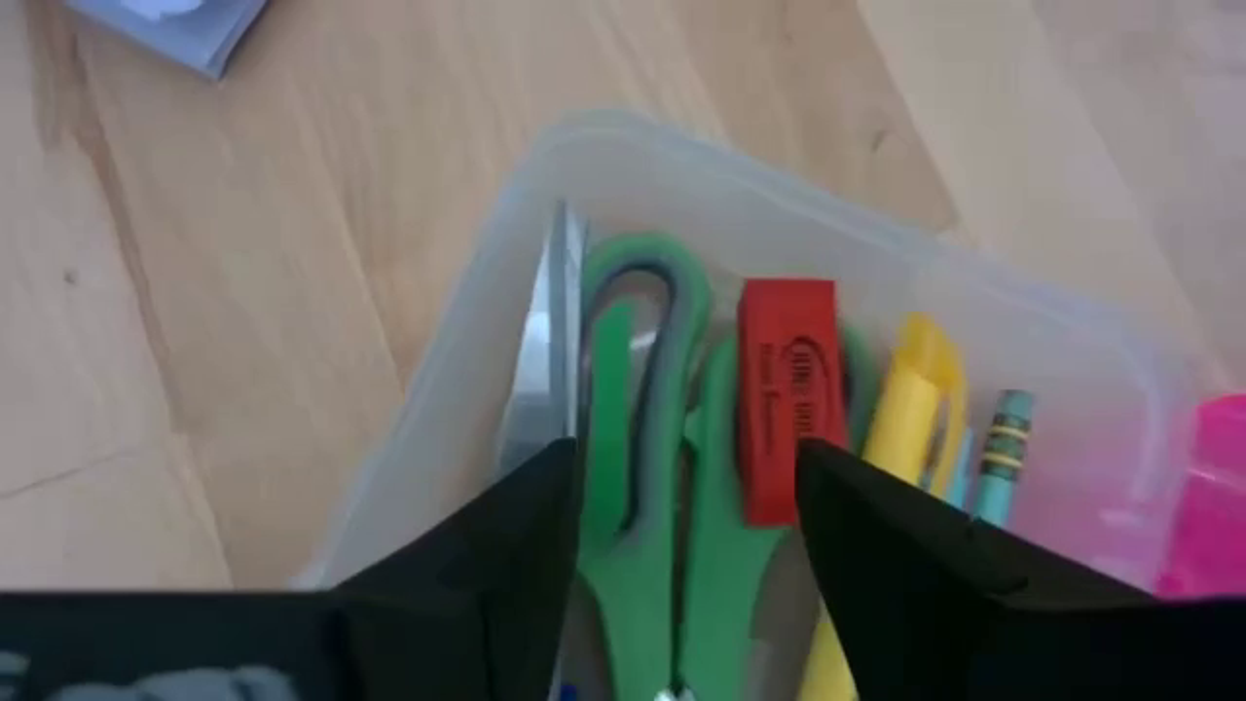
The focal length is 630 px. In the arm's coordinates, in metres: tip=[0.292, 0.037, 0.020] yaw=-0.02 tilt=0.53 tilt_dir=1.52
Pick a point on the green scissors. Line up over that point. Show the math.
Green scissors: pixel (653, 421)
Spot straight below the gripper: (677, 460)
Offset right in the image: about -0.004 m
Offset up in the image: about 0.008 m
Image right, in the arm's axes = (cos(yaw), sin(yaw)) = (cos(-0.02), sin(-0.02)) = (1.000, -0.020)
Image up, in the arm's axes = (-sin(yaw), cos(yaw)) = (0.020, 1.000)
Move = offset right * image right + offset up * image up = -0.004 * (1.000, -0.020) + 0.008 * (0.020, 1.000) = (-0.004, 0.008) m
New position = tip + move = (0.292, 0.037) + (-0.004, 0.008) = (0.288, 0.045) m
Distance to move = sqrt((-0.004)^2 + 0.008^2) = 0.009 m
Lined up before the move (within 0.02 m)? 0.009 < 0.02, so yes
